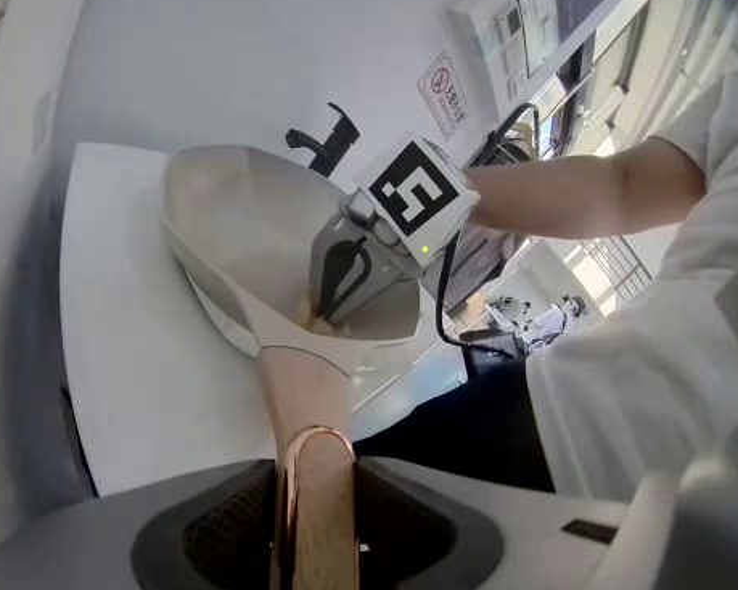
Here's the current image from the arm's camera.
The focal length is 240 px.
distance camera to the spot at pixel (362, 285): 0.252 meters
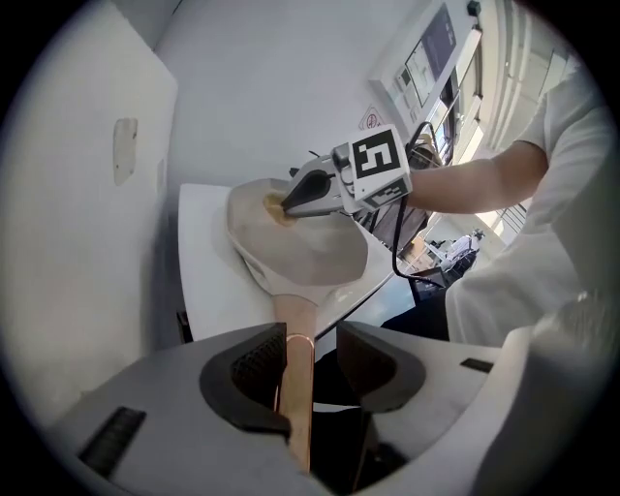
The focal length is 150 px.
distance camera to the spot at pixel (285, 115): 0.325 meters
